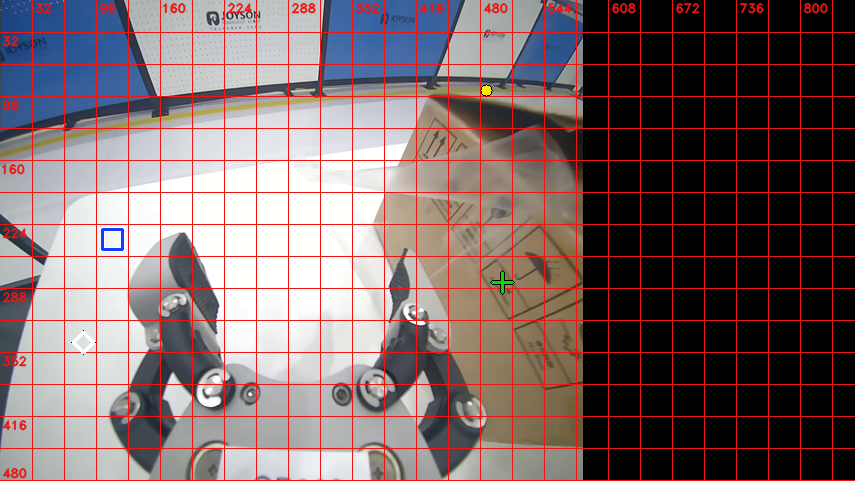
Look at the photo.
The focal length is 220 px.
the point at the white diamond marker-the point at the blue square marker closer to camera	the point at the white diamond marker
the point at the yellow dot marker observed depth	256.7 cm
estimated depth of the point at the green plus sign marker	12.7 cm
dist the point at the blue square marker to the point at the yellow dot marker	402.3 cm
